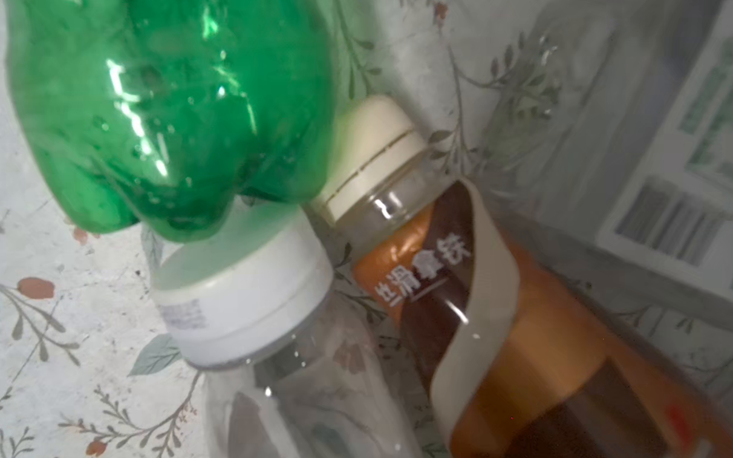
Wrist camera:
Which is the more distant of pixel [219, 255] and pixel [409, 141]?
pixel [409, 141]

depth from camera for pixel [230, 346]
Measure in inches.
2.9

What is the depth value of pixel [713, 186] in inches?
4.3

Let me know the depth of pixel [24, 161]. Measure in inches.
4.0

